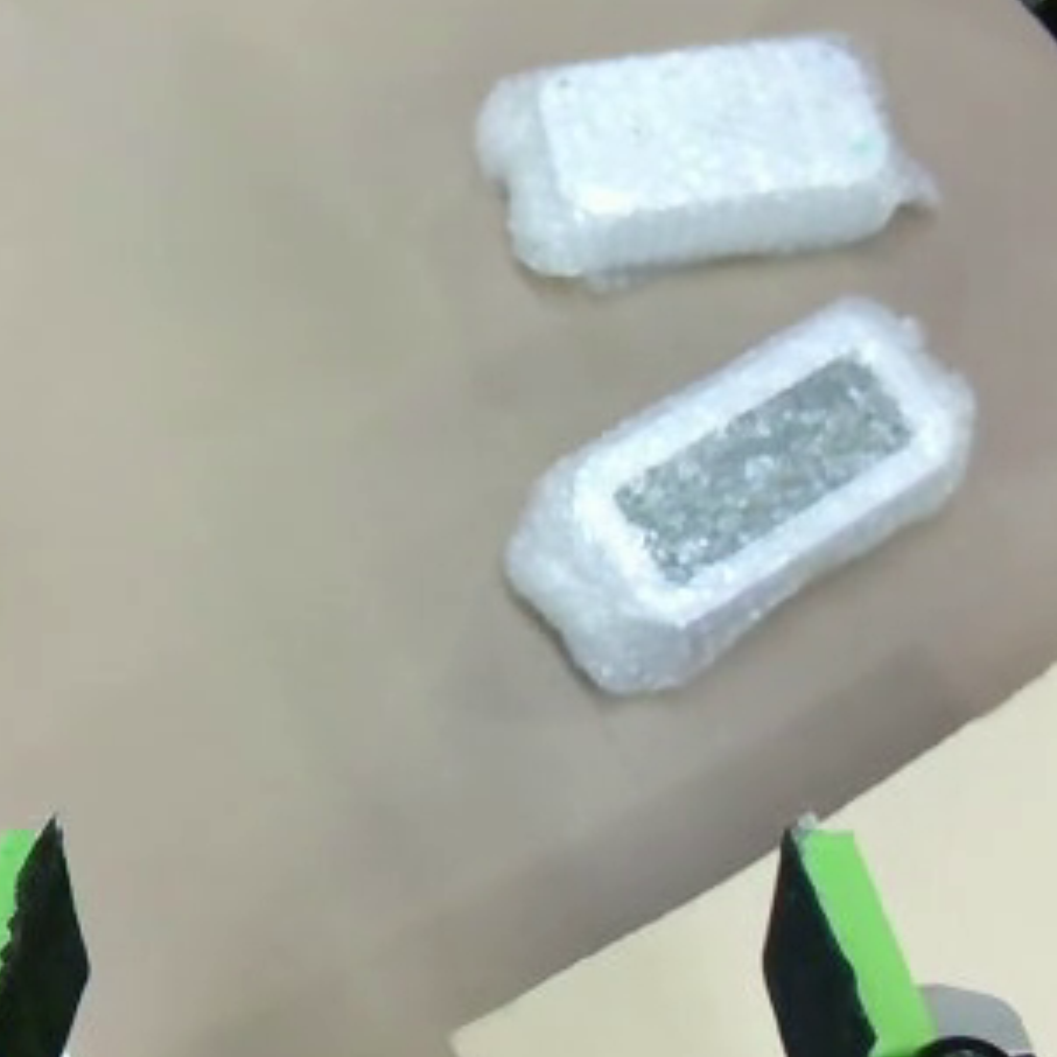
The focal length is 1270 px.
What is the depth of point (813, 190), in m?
0.46
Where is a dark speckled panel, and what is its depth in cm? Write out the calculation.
Pixel: (754, 484)
Edge pixels: (735, 419), (793, 515)
Apparent span = √((793 − 735)² + (515 − 419)²) = 112 px
Real span ≈ 3.9 cm
Depth = focal length × real span ÷ apparent span = 1270 × 3.9 ÷ 112 = 44.2 cm
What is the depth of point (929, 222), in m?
0.50
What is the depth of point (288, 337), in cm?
51.5
